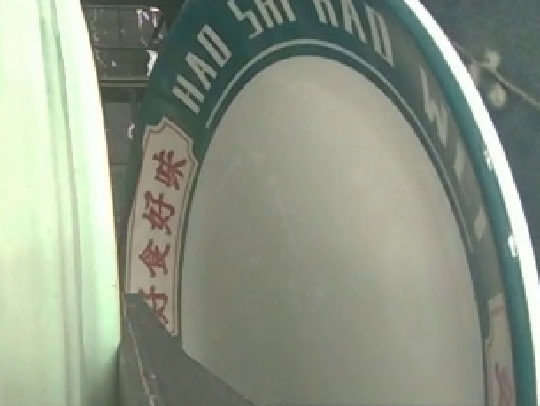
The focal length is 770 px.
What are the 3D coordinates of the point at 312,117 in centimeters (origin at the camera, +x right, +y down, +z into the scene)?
(1.0, -2.2, 20.5)

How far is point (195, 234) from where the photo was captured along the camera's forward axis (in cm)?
26.8

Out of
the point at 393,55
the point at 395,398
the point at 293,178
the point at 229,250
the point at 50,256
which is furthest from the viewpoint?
the point at 229,250

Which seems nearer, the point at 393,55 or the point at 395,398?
the point at 395,398

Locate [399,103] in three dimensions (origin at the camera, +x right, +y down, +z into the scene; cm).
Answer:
(2.5, -2.0, 16.7)

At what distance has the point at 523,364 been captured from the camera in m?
0.122

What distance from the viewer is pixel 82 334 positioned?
97 mm

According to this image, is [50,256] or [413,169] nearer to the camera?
[50,256]

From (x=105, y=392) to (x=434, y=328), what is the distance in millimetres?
80

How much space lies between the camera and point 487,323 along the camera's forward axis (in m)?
0.140

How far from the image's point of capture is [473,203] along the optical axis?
0.137 metres

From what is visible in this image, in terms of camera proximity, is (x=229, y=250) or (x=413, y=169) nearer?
(x=413, y=169)

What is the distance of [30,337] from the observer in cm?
8.4

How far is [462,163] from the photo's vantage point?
0.451 feet

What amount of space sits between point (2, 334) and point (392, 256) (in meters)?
0.110

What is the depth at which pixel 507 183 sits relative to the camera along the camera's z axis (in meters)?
0.126

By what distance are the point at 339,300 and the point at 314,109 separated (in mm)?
49

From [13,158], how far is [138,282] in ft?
0.677

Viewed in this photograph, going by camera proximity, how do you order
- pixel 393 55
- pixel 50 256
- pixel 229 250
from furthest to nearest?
pixel 229 250
pixel 393 55
pixel 50 256

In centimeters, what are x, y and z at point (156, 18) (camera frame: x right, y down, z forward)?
(-8.6, -13.9, 57.9)

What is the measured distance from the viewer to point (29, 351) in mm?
83

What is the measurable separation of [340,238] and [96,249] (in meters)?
0.098

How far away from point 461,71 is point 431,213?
0.037 metres
